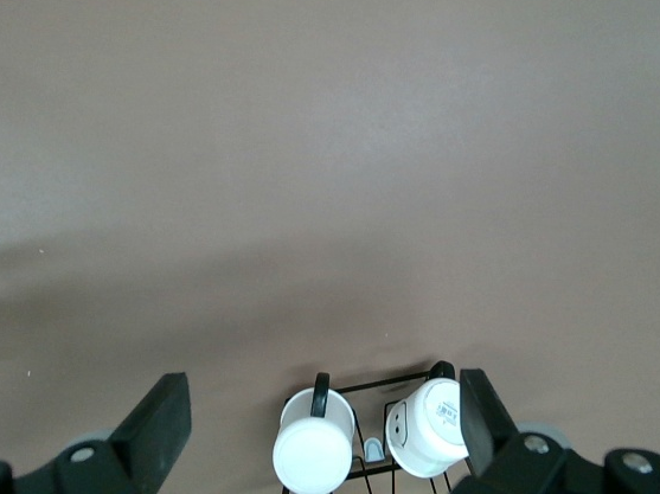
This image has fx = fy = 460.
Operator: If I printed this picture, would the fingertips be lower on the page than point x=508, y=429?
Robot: No.
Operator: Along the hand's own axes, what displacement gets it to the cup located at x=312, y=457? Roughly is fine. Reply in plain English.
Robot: The hand-frame displacement from the fingertips to the cup located at x=312, y=457 is 3 cm left, 25 cm down and 31 cm forward.
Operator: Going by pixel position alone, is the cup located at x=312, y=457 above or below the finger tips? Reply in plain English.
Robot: The cup located at x=312, y=457 appears below the finger tips in the 2D image.
